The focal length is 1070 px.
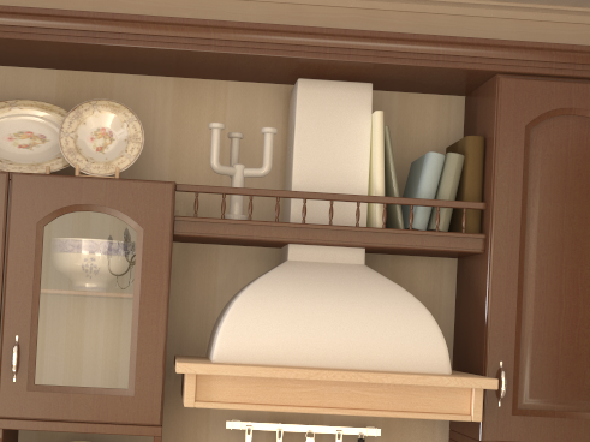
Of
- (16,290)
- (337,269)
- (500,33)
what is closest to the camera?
(16,290)

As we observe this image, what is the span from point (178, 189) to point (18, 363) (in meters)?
0.58

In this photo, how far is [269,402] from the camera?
249cm

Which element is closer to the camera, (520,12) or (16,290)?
(16,290)

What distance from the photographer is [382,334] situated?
8.51ft

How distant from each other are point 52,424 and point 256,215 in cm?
81

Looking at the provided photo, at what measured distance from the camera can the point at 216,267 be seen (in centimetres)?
291

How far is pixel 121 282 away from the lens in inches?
102

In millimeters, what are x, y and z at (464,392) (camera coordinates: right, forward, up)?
(401, 2546, -407)

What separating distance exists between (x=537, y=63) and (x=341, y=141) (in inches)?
20.5

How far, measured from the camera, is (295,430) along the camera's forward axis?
9.41 ft

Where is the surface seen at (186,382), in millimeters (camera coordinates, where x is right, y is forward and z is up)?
(-251, 2453, -376)

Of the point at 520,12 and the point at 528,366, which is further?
the point at 520,12

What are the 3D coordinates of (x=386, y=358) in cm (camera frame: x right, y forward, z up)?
(22, 258, -33)

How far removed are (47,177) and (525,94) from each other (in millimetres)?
1209

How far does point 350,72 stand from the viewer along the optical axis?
281cm

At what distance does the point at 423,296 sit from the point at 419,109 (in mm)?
518

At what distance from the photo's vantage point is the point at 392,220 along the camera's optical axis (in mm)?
2833

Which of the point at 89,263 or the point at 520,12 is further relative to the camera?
the point at 520,12

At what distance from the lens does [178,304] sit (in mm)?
2890

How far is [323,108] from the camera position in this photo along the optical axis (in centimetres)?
280

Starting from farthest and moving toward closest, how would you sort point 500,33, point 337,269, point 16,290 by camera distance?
point 500,33, point 337,269, point 16,290

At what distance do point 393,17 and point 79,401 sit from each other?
53.6 inches
